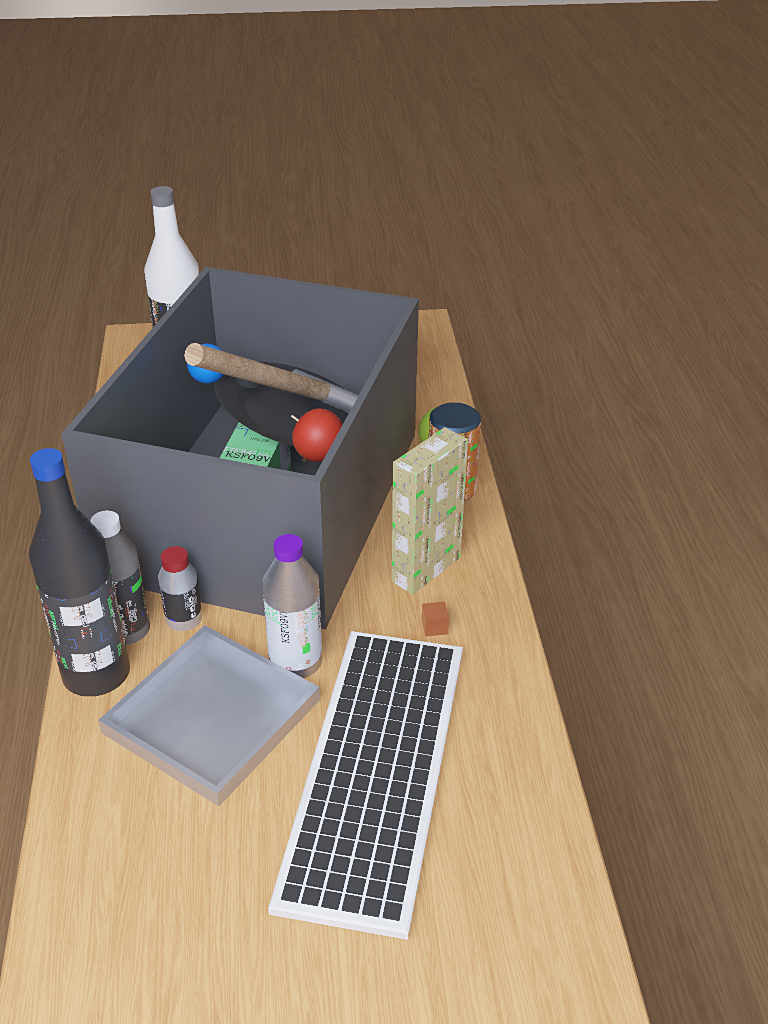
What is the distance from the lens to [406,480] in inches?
50.14

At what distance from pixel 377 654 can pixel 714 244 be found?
8.932 ft

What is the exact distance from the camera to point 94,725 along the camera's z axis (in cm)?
122.0

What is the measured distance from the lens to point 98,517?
122.7 cm

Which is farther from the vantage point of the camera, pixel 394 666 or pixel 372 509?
pixel 372 509

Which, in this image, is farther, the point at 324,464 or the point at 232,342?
the point at 232,342

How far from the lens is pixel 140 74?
15.502 feet

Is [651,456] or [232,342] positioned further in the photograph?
[651,456]

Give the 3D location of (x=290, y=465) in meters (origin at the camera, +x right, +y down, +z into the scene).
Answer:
(-0.125, -0.062, 1.525)

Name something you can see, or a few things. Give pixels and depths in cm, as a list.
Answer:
- tray [210, 713]: 123.0 cm
- bottle [75, 586]: 114.6 cm

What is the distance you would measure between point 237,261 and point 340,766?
2.571 m

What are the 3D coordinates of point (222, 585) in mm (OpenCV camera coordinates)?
(-189, 86, 1334)

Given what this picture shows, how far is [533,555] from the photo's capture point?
246.6cm

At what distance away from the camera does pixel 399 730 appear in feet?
3.923

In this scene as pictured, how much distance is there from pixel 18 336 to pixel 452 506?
215.2 centimetres

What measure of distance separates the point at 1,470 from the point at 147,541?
1.505 metres

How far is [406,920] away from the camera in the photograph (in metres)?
1.033

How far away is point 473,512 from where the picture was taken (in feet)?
4.904
